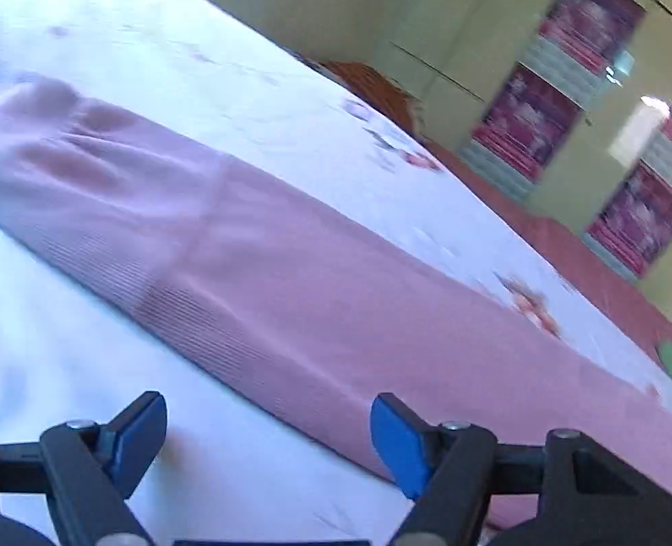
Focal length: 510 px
**is point (41, 204) nearer to camera compared to point (480, 68)**
Yes

**What depth does the camera see point (359, 428) at? A rough figure will do.**
About 8 inches

**Assess if point (189, 457) is at a larger distance from the camera than point (371, 365).**
No

